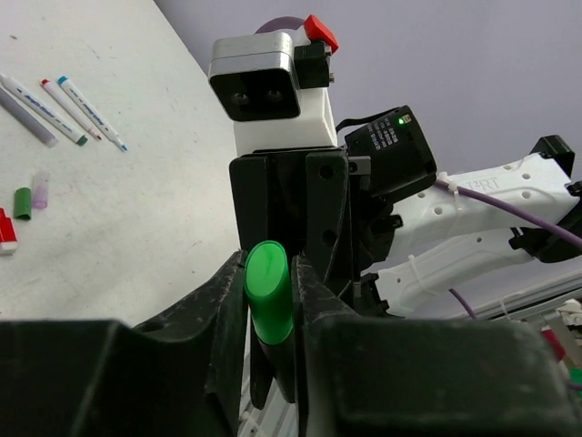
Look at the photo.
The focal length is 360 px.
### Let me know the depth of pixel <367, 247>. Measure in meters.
Somewhere near 0.317m.

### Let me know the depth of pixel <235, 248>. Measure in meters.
Somewhere near 0.554m.

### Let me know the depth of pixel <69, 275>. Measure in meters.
Somewhere near 0.335m.

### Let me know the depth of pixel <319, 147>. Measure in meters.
Somewhere near 0.205m.

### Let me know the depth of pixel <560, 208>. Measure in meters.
Somewhere near 0.336m.

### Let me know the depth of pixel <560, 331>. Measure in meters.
Somewhere near 0.617m.

